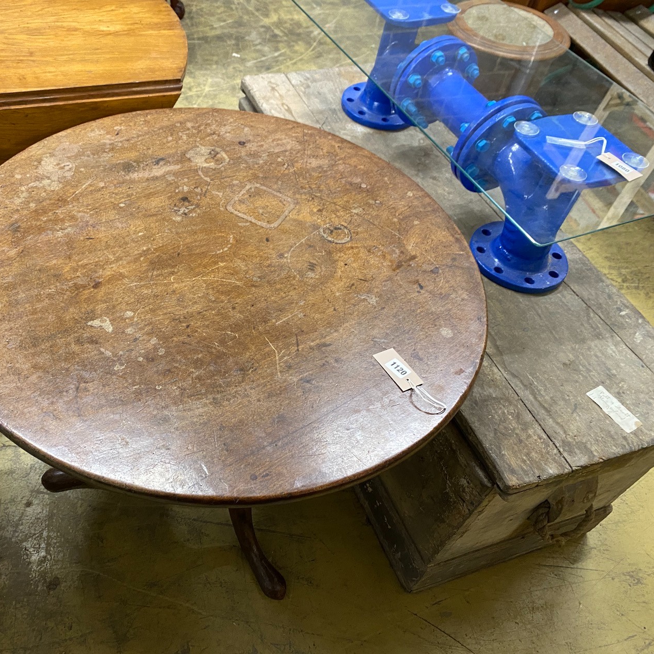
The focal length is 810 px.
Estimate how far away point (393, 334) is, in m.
1.120
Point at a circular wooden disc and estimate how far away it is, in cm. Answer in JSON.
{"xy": [206, 305], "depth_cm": 113.5}
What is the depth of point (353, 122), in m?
1.803
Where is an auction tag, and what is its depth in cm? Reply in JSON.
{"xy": [615, 409], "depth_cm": 130.3}
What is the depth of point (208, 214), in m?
1.256
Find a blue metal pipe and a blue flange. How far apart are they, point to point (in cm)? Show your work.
Blue metal pipe: at (453, 99), depth ≈ 153.4 cm
Blue flange: at (515, 265), depth ≈ 147.3 cm
Difference across the image ≈ 33.2 cm
Depth difference = 153.4 - 147.3 = 6.1 cm
Distance = √(difference across the image² + depth difference²) = √(33.2² + 6.1²) = 33.8 cm
